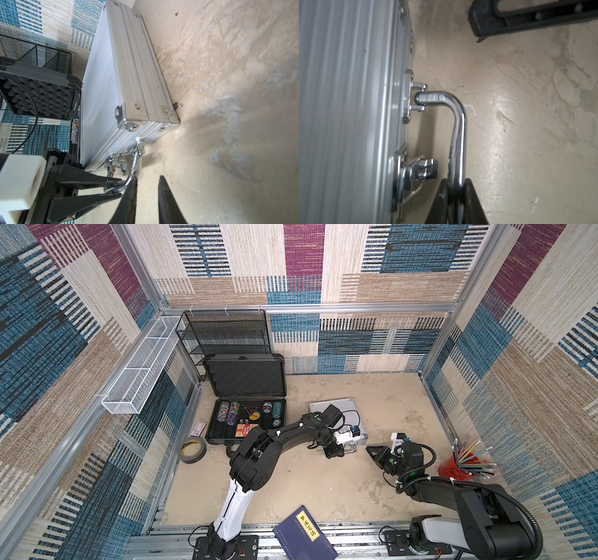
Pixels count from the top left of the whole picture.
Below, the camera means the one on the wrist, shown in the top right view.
depth from camera for the spot at <559, 66>
Report lengths in mm. Format: JSON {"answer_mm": 130}
depth of the spot at <536, 36>
Report lengths in mm. Format: JSON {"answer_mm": 128}
Could you estimate how far the spot at <457, 189> is from the camera (mm)? Format: JSON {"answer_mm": 78}
The spot at <525, 153>: more than 200 mm from the lens or not? Format: JSON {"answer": false}
Please report the distance between the lens and the spot at <501, 223>. Report lengths in mm. Format: JSON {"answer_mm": 115}
